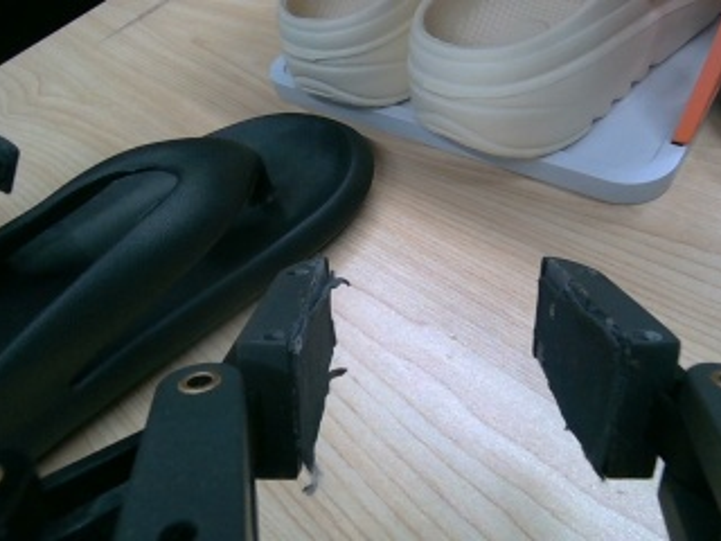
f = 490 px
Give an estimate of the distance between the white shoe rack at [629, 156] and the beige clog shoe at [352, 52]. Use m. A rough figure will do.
0.14
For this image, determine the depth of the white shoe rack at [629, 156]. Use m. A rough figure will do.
0.21
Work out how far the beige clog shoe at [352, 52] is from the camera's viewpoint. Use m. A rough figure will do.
0.23
